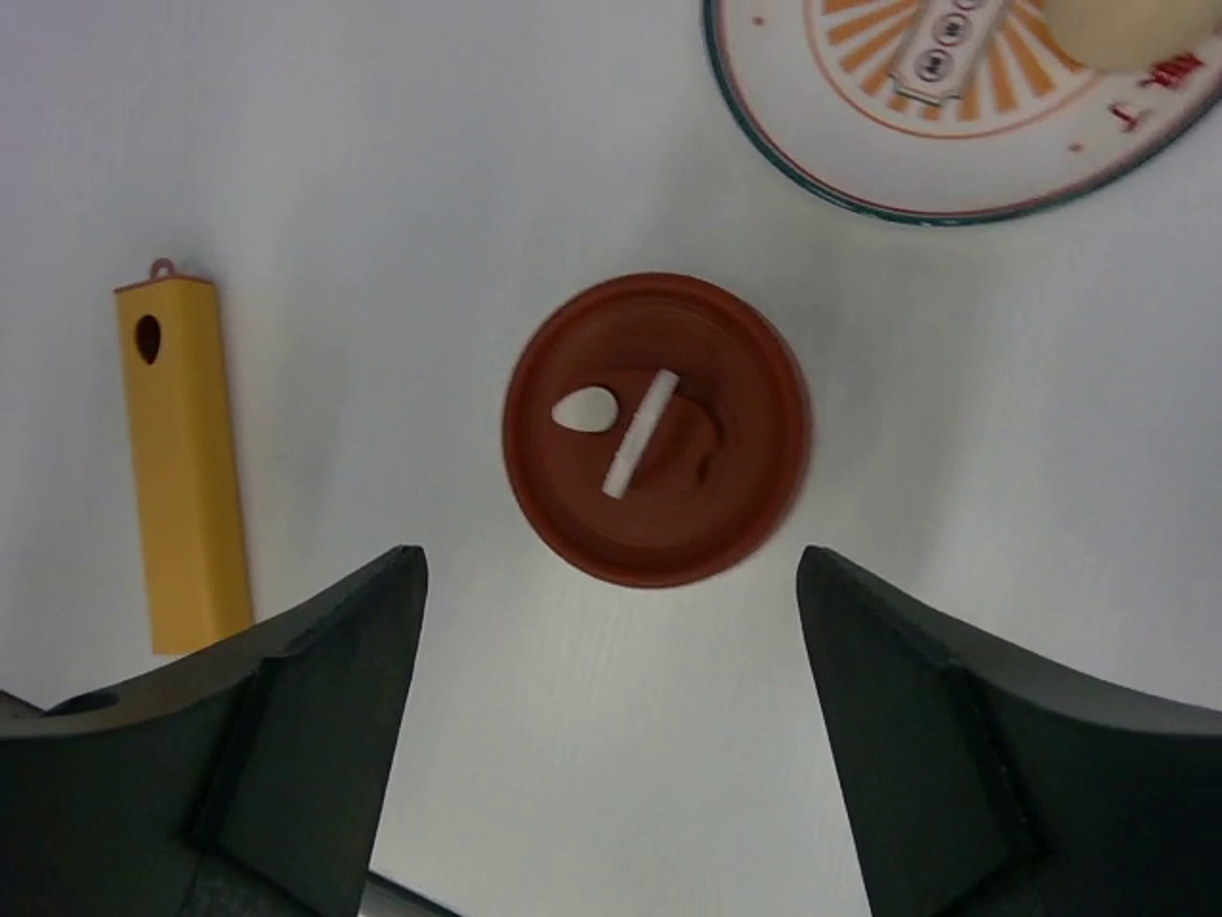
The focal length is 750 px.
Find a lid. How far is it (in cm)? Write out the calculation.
Position in the image: (715, 482)
Endpoints: (656, 274), (656, 585)
Apparent size = 585 - 274 = 311 px
Actual size: about 11.0 cm
Depth = focal length * actual size / apparent size = 750 * 11.0 / 311 = 26.5 cm
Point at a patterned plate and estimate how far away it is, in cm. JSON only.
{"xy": [944, 113], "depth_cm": 28.5}
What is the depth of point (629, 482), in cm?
26.2
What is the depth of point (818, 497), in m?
0.31
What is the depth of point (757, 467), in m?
0.25
